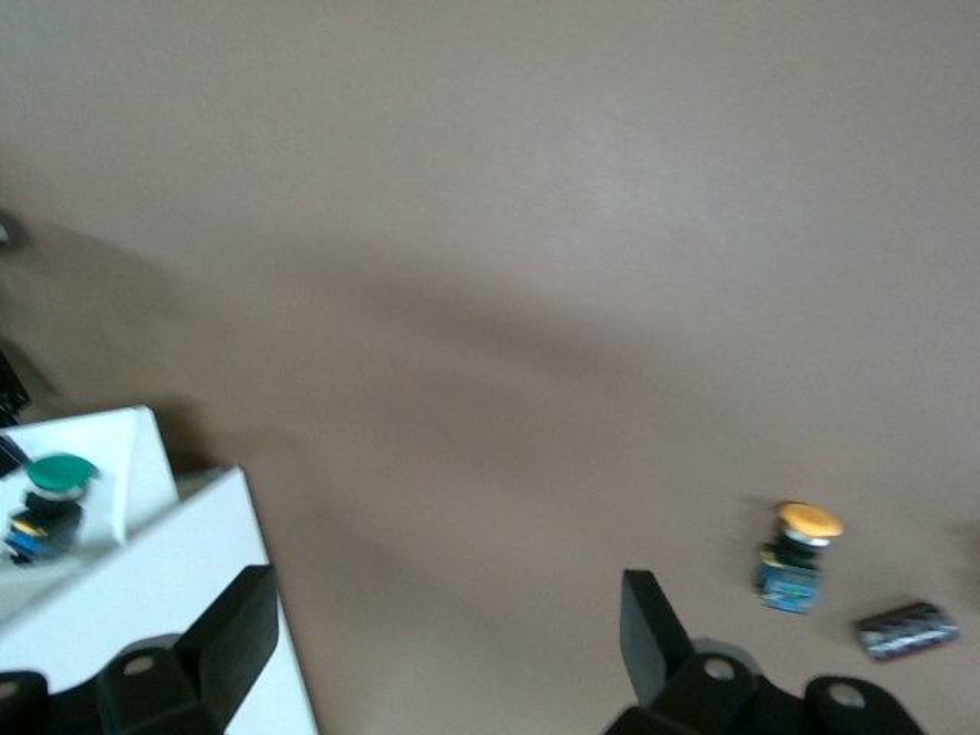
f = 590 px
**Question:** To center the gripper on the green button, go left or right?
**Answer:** Left

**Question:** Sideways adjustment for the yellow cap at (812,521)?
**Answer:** 25.4 cm right

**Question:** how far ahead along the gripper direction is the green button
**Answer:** 26.8 cm

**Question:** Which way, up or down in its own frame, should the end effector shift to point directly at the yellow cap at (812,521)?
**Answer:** Down

